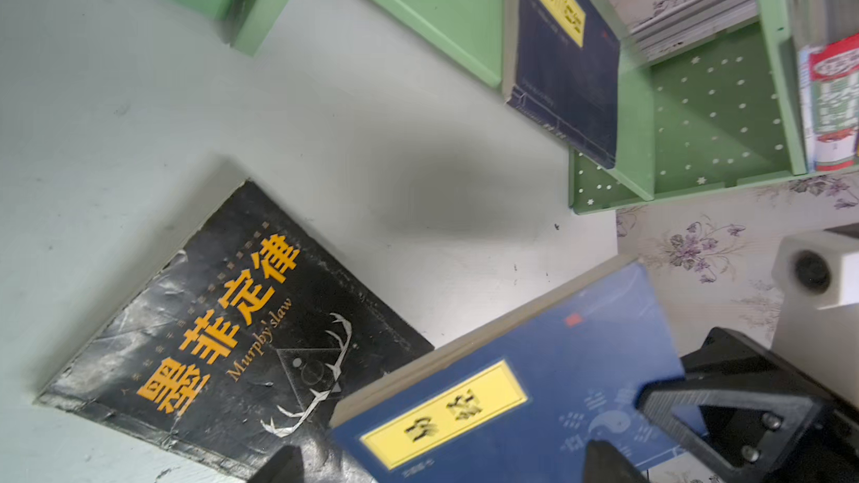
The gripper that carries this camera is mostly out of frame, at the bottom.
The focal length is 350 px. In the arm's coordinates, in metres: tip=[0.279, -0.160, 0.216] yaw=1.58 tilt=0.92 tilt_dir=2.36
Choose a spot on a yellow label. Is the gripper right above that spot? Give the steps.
Yellow label: at (490, 393)
Spot straight below the gripper: (251, 371)
Offset right in the picture ≈ 0.086 m
Offset up in the picture ≈ -0.005 m
Picture right, in the arm's axes = (cos(yaw), sin(yaw)) = (cos(1.58), sin(1.58)) = (-0.009, 1.000)
Picture up, in the arm's axes = (-sin(yaw), cos(yaw)) = (-1.000, -0.009)
Move = offset right × picture right + offset up × picture up = 0.086 × (-0.009, 1.000) + (-0.005) × (-1.000, -0.009) = (0.004, 0.086) m
Target = tip + move = (0.279, -0.160) + (0.004, 0.086) = (0.283, -0.074) m
Length of the move = √(0.004² + 0.086²) = 0.086 m
Lined up (within 0.02 m)? 0.086 ≥ 0.02, so no
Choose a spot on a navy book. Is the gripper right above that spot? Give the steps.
Navy book: at (560, 41)
Spot straight below the gripper: (251, 371)
Offset right in the picture ≈ 0.192 m
Offset up in the picture ≈ 0.252 m
Picture right, in the arm's axes = (cos(yaw), sin(yaw)) = (cos(1.58), sin(1.58)) = (-0.009, 1.000)
Picture up, in the arm's axes = (-sin(yaw), cos(yaw)) = (-1.000, -0.009)
Move = offset right × picture right + offset up × picture up = 0.192 × (-0.009, 1.000) + 0.252 × (-1.000, -0.009) = (-0.254, 0.190) m
Target = tip + move = (0.279, -0.160) + (-0.254, 0.190) = (0.025, 0.030) m
Length of the move = √((-0.254)² + 0.190²) = 0.317 m
Lined up (within 0.02 m)? 0.317 ≥ 0.02, so no
